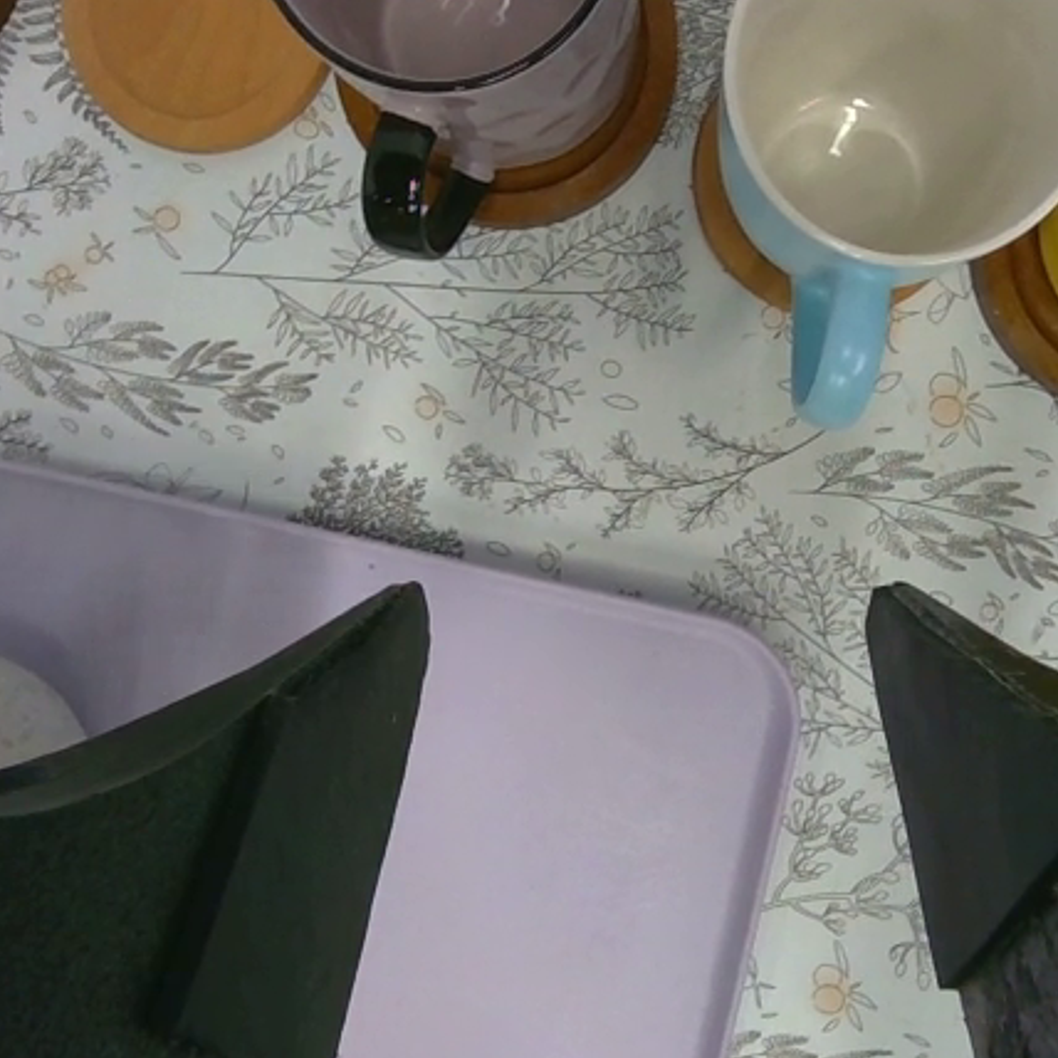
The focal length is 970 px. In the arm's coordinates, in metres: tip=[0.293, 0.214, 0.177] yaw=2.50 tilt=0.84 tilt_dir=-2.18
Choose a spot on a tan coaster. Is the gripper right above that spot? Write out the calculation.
Tan coaster: at (184, 50)
Going straight down, the gripper lands at: (677, 528)
Gap right in the image ≈ -0.158 m
Gap up in the image ≈ 0.156 m
Image right, in the arm's axes = (cos(yaw), sin(yaw)) = (cos(2.50), sin(2.50)) = (-0.801, 0.598)
Image up, in the arm's axes = (-sin(yaw), cos(yaw)) = (-0.598, -0.801)
Move = gap right × image right + gap up × image up = -0.158 × (-0.801, 0.598) + 0.156 × (-0.598, -0.801) = (0.033, -0.219) m
New position = tip + move = (0.293, 0.214) + (0.033, -0.219) = (0.326, -0.005) m
Distance to move = √(0.033² + (-0.219)²) = 0.221 m
Lined up (within 0.02 m)? 0.221 ≥ 0.02, so no
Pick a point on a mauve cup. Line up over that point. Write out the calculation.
Mauve cup: at (470, 6)
Going straight down, the gripper lands at: (677, 528)
Gap right in the image ≈ -0.062 m
Gap up in the image ≈ 0.163 m
Image right, in the arm's axes = (cos(yaw), sin(yaw)) = (cos(2.50), sin(2.50)) = (-0.801, 0.598)
Image up, in the arm's axes = (-sin(yaw), cos(yaw)) = (-0.598, -0.801)
Move = gap right × image right + gap up × image up = -0.062 × (-0.801, 0.598) + 0.163 × (-0.598, -0.801) = (-0.048, -0.168) m
New position = tip + move = (0.293, 0.214) + (-0.048, -0.168) = (0.245, 0.046) m
Distance to move = √((-0.048)² + (-0.168)²) = 0.175 m
Lined up before moving (within 0.02 m)? 0.175 ≥ 0.02, so no
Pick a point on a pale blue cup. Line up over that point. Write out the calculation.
Pale blue cup: at (920, 63)
Going straight down, the gripper lands at: (677, 528)
Gap right in the image ≈ 0.069 m
Gap up in the image ≈ 0.131 m
Image right, in the arm's axes = (cos(yaw), sin(yaw)) = (cos(2.50), sin(2.50)) = (-0.801, 0.598)
Image up, in the arm's axes = (-sin(yaw), cos(yaw)) = (-0.598, -0.801)
Move = gap right × image right + gap up × image up = 0.069 × (-0.801, 0.598) + 0.131 × (-0.598, -0.801) = (-0.134, -0.064) m
New position = tip + move = (0.293, 0.214) + (-0.134, -0.064) = (0.159, 0.150) m
Distance to move = √((-0.134)² + (-0.064)²) = 0.148 m
Lined up before moving (within 0.02 m)? 0.148 ≥ 0.02, so no
